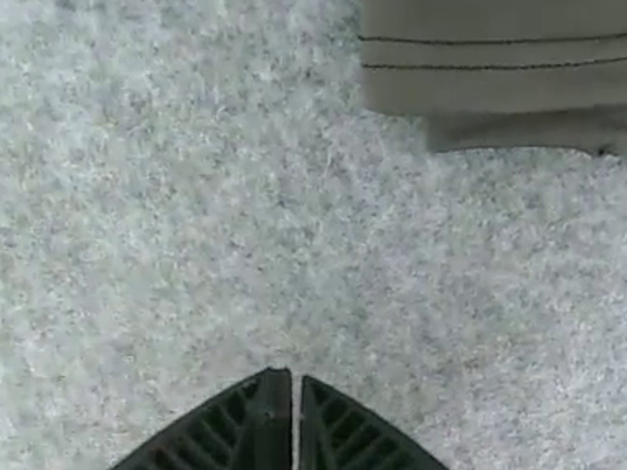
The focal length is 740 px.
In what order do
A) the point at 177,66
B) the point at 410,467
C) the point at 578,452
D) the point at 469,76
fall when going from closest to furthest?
the point at 410,467, the point at 469,76, the point at 177,66, the point at 578,452

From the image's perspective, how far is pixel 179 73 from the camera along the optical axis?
220 millimetres

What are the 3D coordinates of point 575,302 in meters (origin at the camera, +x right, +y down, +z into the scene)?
(0.084, 0.022, 0.234)

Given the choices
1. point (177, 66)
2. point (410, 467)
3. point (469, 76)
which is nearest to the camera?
point (410, 467)

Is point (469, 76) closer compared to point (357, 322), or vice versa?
point (469, 76)

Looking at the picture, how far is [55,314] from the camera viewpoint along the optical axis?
0.242m

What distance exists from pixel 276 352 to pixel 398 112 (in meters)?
0.092

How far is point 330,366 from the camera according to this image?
0.796 feet

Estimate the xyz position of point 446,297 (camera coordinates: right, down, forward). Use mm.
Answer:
(42, 20, 235)

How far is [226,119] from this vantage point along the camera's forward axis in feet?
0.730

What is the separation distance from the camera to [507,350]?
0.783 feet

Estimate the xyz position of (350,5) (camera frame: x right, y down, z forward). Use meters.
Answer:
(0.011, -0.064, 0.212)

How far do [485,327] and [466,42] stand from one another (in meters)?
0.093

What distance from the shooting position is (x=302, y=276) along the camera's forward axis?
0.770 ft

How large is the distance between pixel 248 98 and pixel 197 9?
0.028 meters

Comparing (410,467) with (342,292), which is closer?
(410,467)

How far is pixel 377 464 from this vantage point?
109 millimetres

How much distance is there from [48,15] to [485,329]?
0.160 meters

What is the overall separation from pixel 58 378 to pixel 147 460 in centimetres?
15.5

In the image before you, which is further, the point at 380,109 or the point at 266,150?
the point at 266,150

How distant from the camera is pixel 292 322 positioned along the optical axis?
239 mm

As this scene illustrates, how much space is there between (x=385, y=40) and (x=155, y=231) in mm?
93

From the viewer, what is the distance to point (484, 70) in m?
0.189
